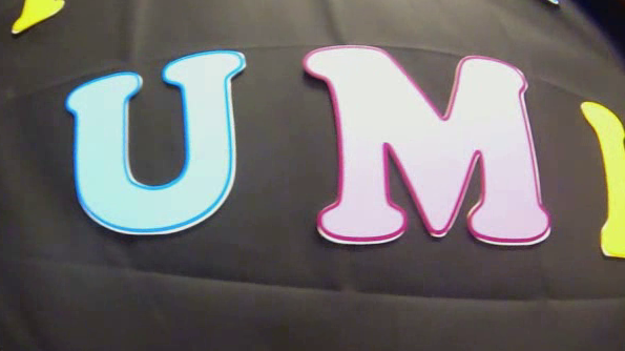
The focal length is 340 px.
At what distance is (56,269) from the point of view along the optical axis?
0.460m

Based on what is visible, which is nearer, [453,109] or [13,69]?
[453,109]

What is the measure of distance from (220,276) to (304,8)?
51.3 centimetres

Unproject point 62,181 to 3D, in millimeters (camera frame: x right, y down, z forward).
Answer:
(-429, -8, 490)

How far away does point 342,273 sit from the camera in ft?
1.479

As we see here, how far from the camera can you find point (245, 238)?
46.3cm

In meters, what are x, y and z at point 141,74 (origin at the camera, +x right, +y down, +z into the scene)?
(-0.268, -0.213, 0.518)

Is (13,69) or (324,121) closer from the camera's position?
(324,121)

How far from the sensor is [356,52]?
19.92 inches

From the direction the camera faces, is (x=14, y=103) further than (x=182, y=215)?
Yes

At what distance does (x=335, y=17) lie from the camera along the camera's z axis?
51.9cm

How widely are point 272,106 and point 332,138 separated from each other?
0.325 ft

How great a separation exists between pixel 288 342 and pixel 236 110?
38.8 cm

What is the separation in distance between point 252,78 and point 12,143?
518 mm

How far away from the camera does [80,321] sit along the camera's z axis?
439mm

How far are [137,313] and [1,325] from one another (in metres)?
0.390

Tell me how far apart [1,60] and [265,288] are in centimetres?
87.3

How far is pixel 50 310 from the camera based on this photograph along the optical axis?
44.3 centimetres

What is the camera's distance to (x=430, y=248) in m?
0.454

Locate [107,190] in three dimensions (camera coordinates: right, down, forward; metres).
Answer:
(-0.324, 0.018, 0.483)

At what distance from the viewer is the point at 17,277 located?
0.458 meters
